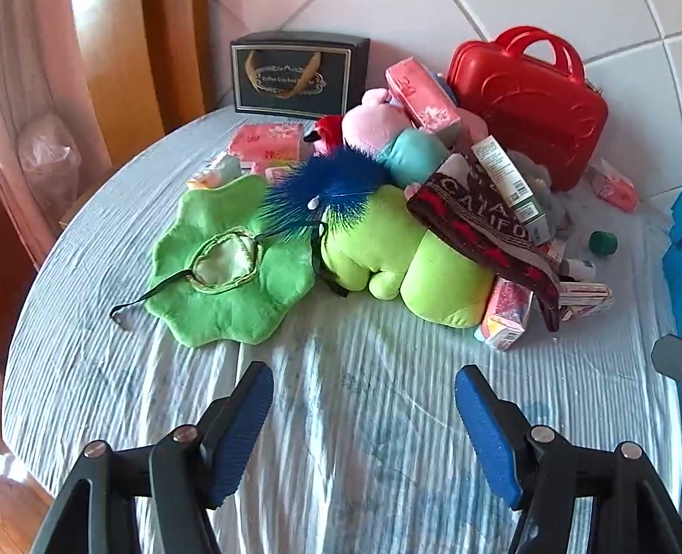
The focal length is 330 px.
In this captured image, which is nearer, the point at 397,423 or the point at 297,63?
the point at 397,423

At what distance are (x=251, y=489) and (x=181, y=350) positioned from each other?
167mm

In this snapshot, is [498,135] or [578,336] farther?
[498,135]

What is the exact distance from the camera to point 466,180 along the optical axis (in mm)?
317

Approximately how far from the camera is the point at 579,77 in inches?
14.47

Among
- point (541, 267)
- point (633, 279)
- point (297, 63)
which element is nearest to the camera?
point (541, 267)

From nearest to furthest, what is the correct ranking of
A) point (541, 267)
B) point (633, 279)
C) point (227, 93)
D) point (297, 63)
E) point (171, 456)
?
point (171, 456) < point (541, 267) < point (633, 279) < point (297, 63) < point (227, 93)

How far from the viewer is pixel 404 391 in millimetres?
310

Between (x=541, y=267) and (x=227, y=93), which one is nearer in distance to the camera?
(x=541, y=267)

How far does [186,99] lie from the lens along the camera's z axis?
68.9cm

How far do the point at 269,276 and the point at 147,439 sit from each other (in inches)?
8.91

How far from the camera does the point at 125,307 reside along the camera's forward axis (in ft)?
1.181

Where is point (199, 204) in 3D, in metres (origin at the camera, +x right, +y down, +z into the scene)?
(-0.174, -0.089, 0.373)

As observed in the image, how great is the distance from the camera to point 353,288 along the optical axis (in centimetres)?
37.4

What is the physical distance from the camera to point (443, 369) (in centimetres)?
32.3

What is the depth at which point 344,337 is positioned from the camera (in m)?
0.347

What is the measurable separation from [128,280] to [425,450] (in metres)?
0.415

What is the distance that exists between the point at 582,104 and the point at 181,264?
655mm

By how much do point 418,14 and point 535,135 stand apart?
351mm

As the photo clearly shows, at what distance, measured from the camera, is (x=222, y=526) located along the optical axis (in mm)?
217

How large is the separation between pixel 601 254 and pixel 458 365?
1.174 feet

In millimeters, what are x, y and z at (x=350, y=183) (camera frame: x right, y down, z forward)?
(9, -90, 313)

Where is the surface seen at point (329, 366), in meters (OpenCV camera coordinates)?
(-0.012, 0.090, 0.328)
